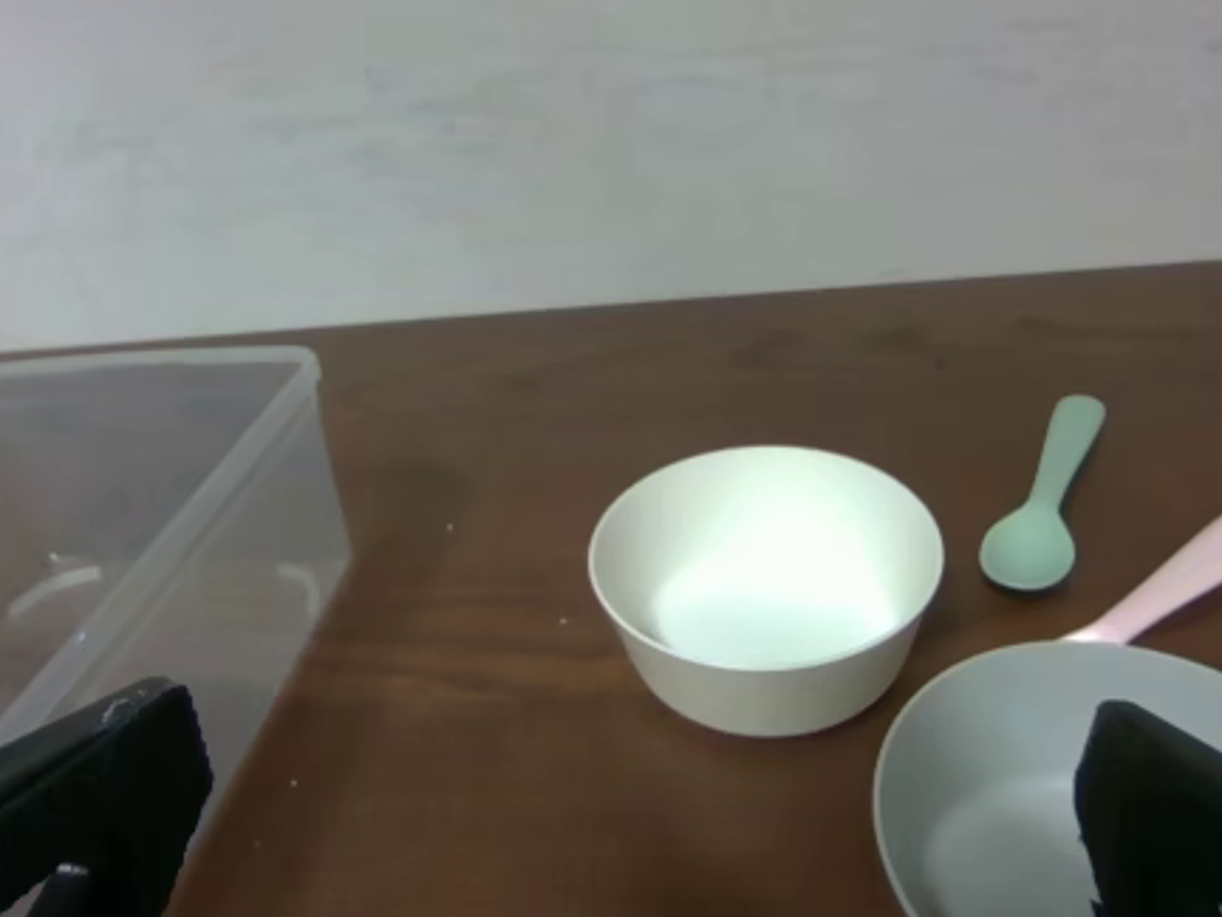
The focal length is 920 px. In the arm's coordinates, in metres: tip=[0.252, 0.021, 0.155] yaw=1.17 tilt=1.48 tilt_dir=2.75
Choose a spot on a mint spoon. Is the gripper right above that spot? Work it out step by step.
Mint spoon: at (1028, 550)
Spot straight below the gripper: below the image
Offset right in the image ≈ 0.126 m
Offset up in the image ≈ 0.213 m
Image right, in the arm's axes = (cos(yaw), sin(yaw)) = (cos(1.17), sin(1.17)) = (0.390, 0.921)
Image up, in the arm's axes = (-sin(yaw), cos(yaw)) = (-0.921, 0.390)
Move = offset right * image right + offset up * image up = 0.126 * (0.390, 0.921) + 0.213 * (-0.921, 0.390) = (-0.147, 0.199) m
New position = tip + move = (0.252, 0.021) + (-0.147, 0.199) = (0.105, 0.220) m
Length of the move = sqrt((-0.147)^2 + 0.199^2) = 0.247 m
Lined up (within 0.02 m)? 0.247 >= 0.02, so no
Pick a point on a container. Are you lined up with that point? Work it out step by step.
Container: at (60, 533)
Spot straight below the gripper: below the image
Offset right in the image ≈ -0.285 m
Offset up in the image ≈ 0.272 m
Image right, in the arm's axes = (cos(yaw), sin(yaw)) = (cos(1.17), sin(1.17)) = (0.390, 0.921)
Image up, in the arm's axes = (-sin(yaw), cos(yaw)) = (-0.921, 0.390)
Move = offset right * image right + offset up * image up = -0.285 * (0.390, 0.921) + 0.272 * (-0.921, 0.390) = (-0.362, -0.156) m
New position = tip + move = (0.252, 0.021) + (-0.362, -0.156) = (-0.110, -0.135) m
Length of the move = sqrt((-0.362)^2 + (-0.156)^2) = 0.394 m
Lined up (within 0.02 m)? 0.394 >= 0.02, so no
